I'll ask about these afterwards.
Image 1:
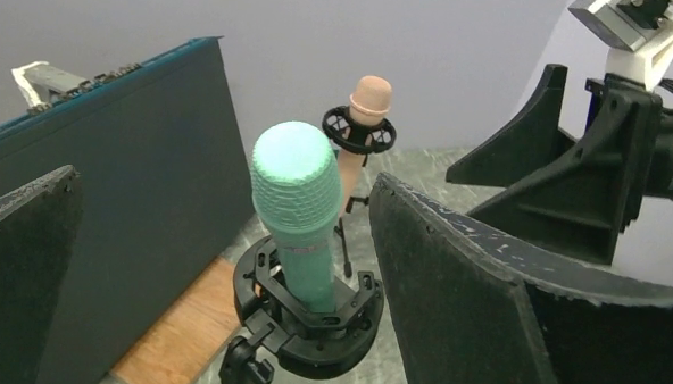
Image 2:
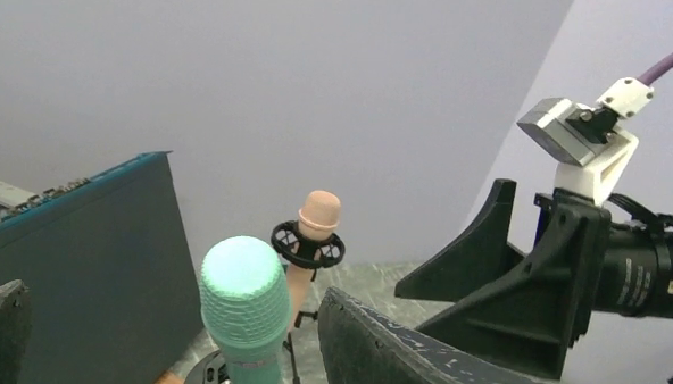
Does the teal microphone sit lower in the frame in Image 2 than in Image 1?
yes
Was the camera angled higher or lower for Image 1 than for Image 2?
lower
